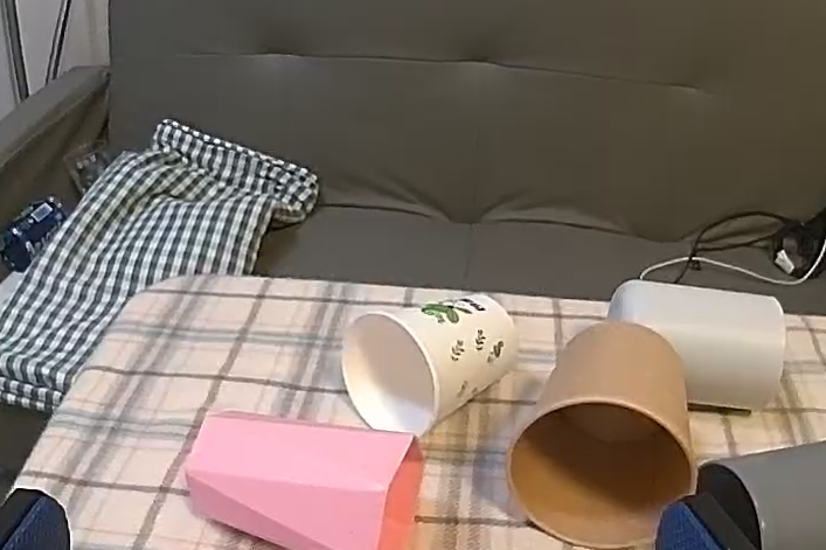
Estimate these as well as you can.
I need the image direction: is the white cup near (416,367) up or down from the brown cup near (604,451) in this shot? up
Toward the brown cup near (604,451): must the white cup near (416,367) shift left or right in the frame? right
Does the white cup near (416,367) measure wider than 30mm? yep
